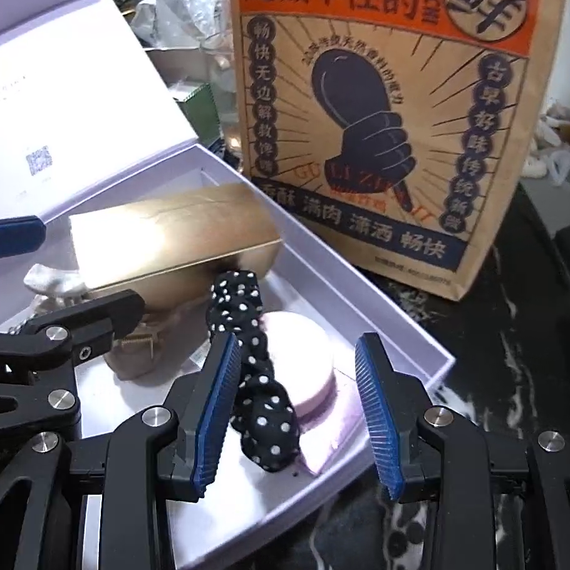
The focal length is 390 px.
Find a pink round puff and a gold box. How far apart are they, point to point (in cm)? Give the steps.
Pink round puff: at (305, 345), depth ≈ 17.0 cm
Gold box: at (174, 238), depth ≈ 17.5 cm
Offset across the image ≈ 7.8 cm
Depth offset = 17.5 - 17.0 = 0.5 cm
Total distance = √(offset across the image² + depth offset²) = √(7.8² + 0.5²) = 7.8 cm
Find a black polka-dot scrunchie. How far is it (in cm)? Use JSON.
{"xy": [261, 388], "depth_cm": 13.5}
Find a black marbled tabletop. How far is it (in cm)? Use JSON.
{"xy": [493, 345], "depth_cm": 20.4}
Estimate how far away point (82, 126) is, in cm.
24.2
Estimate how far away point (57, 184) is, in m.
0.225
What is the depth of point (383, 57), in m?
0.157
